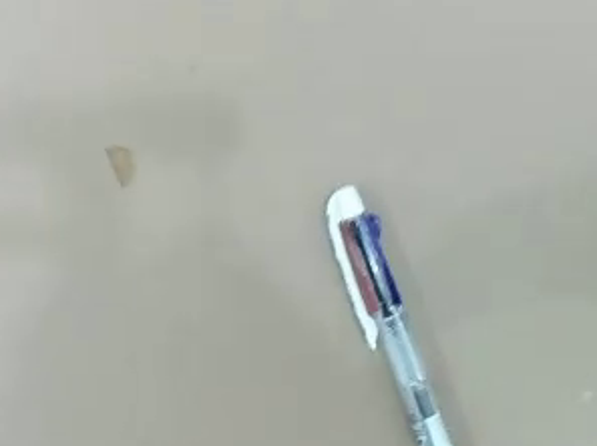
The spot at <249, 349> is 0.0cm above the table.
